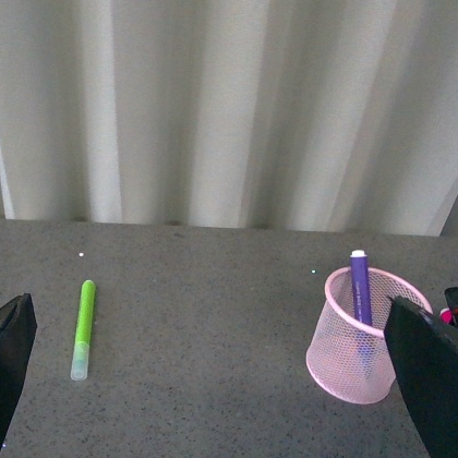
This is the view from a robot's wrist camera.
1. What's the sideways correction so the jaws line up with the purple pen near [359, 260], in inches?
The left/right displacement of the purple pen near [359, 260] relative to the tool tip is 6.7 inches to the right.
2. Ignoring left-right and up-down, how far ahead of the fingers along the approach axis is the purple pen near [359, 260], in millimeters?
Measured along the approach axis, the fingertips are short of the purple pen near [359, 260] by 251 millimeters.
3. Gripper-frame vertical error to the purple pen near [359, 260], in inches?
For the arm to point straight at the purple pen near [359, 260], its up/down shift in gripper coordinates is 6.3 inches down.
